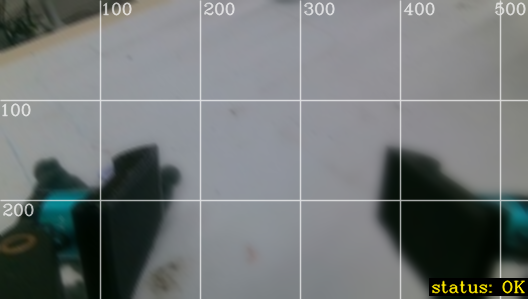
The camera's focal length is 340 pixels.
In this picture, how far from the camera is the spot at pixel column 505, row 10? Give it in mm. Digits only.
428
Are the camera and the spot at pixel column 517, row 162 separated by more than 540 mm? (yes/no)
No.
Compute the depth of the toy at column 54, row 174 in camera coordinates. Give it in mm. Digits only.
210
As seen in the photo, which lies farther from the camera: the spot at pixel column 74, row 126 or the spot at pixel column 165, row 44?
spot at pixel column 165, row 44
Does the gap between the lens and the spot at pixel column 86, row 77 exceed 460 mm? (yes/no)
No.
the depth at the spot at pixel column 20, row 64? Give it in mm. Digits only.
367
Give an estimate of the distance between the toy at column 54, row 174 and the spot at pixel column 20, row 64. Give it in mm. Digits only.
240
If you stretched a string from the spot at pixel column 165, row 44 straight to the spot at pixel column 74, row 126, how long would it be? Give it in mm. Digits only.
148
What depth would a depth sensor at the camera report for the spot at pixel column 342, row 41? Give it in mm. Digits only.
387
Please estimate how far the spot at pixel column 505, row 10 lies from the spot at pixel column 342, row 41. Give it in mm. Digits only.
210
